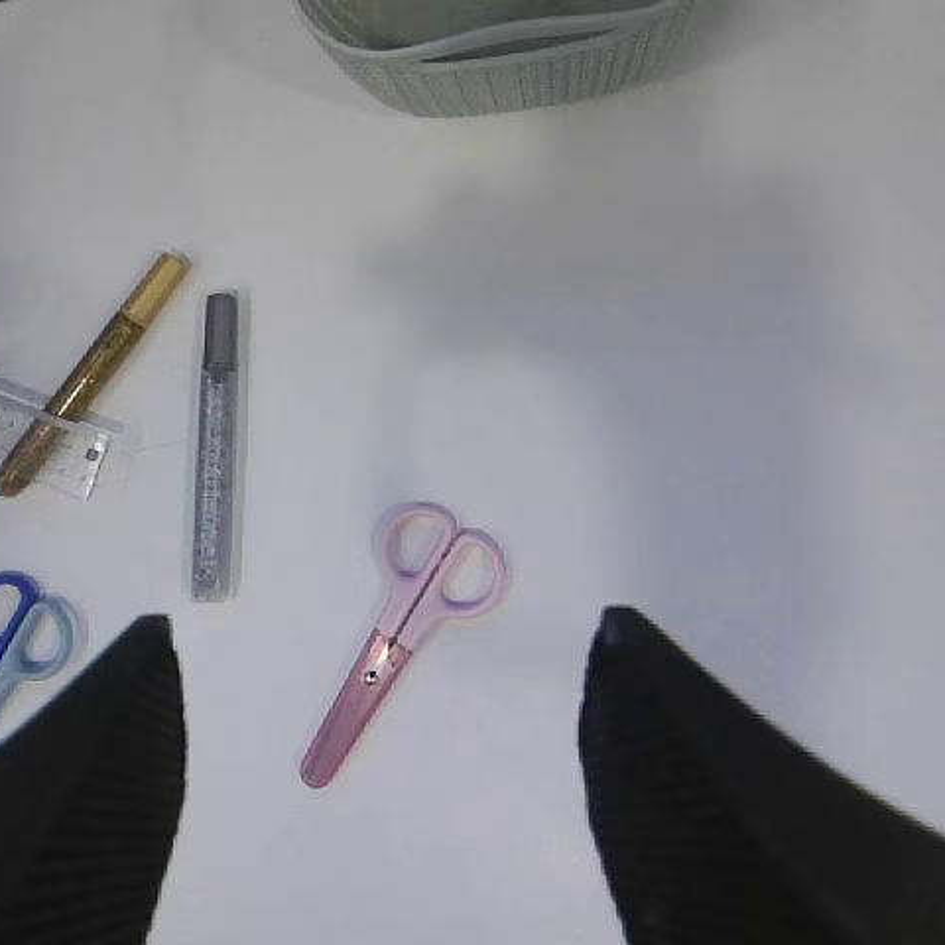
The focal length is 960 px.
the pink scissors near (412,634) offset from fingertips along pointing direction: 0.22 m
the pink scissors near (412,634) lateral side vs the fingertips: right
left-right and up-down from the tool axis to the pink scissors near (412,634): 0.02 m to the right / 0.16 m down
